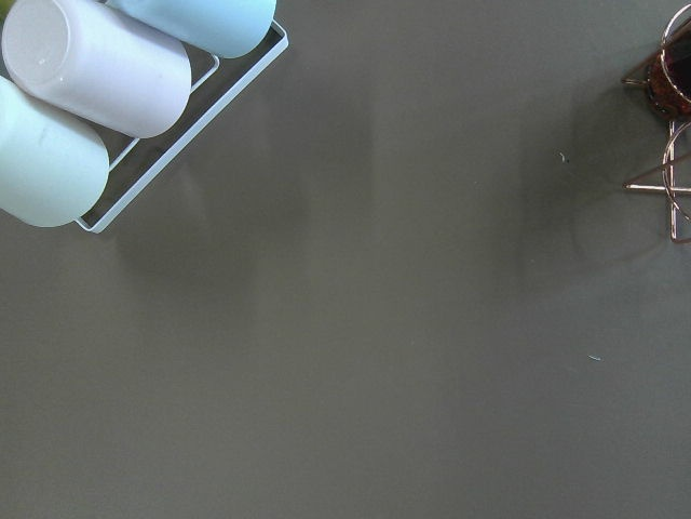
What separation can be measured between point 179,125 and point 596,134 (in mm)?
342

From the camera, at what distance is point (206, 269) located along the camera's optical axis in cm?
40.5

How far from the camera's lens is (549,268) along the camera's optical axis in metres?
0.405

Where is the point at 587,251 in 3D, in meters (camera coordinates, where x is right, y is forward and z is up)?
(0.196, 0.406, 0.009)

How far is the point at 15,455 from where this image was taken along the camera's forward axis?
394 mm

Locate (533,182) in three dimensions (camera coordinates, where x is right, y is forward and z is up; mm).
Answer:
(153, 410, 65)

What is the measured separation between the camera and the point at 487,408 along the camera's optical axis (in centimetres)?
39.7

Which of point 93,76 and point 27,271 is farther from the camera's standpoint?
point 27,271

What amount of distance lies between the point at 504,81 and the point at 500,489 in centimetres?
32.8

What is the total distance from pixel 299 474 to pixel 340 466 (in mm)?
33

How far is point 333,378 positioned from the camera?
1.307 ft

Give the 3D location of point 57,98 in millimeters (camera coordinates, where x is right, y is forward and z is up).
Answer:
(-155, 269, 88)

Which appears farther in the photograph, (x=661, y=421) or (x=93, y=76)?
(x=661, y=421)

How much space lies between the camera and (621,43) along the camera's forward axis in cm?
41.9

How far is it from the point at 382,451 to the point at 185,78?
0.999 feet

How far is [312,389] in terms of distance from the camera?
398 millimetres

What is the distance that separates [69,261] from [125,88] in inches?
7.20

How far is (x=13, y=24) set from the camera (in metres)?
0.261

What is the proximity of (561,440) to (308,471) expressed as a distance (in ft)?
0.659

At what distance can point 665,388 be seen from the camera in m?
0.398
